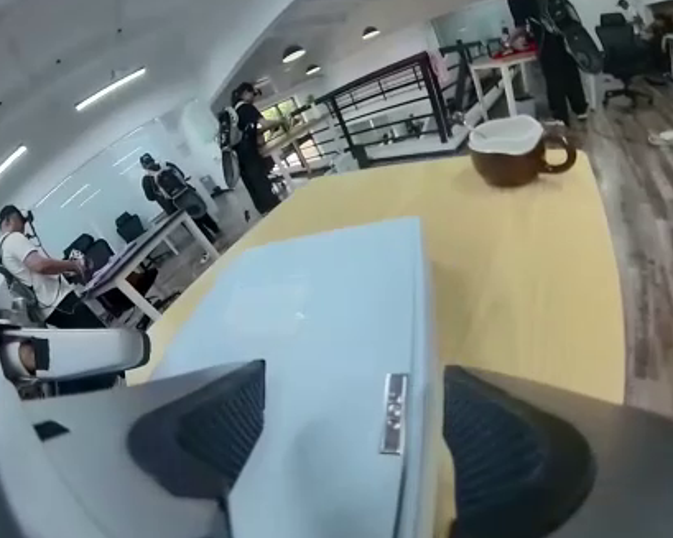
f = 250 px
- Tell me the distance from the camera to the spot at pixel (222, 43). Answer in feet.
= 9.5
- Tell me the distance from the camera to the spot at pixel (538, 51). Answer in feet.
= 4.4
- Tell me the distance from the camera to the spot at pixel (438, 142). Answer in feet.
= 7.7
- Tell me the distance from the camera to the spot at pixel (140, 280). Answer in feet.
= 6.5
